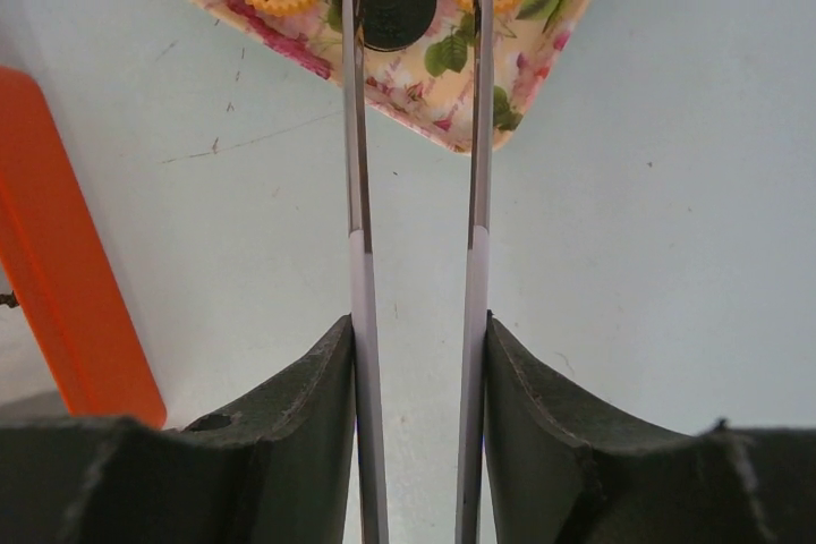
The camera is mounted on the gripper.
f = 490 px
Prompt: Left or right: which way must the jaws travel to line up with the orange box near [54, 261]?
Response: Left!

Prompt: Along the gripper's forward direction, how far do the fingertips have left to the floral plate near [440, 96]?
Response: About 5.6 in, forward only.

Prompt: How much approach distance remains between the fingertips and the orange box near [54, 261]?
Response: It's 2.2 in.

Prompt: With a tolerance of 1.3 in, is the gripper pointed at the floral plate near [440, 96]? (yes/no)
Response: yes

